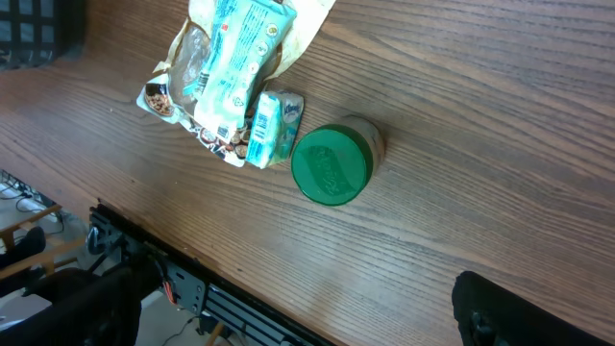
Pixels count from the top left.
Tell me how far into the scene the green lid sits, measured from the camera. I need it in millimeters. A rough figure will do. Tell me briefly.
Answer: From the viewpoint of this photo, the green lid is 251 mm away.
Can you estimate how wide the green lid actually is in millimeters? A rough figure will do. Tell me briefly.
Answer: Side to side, the width of the green lid is about 67 mm.
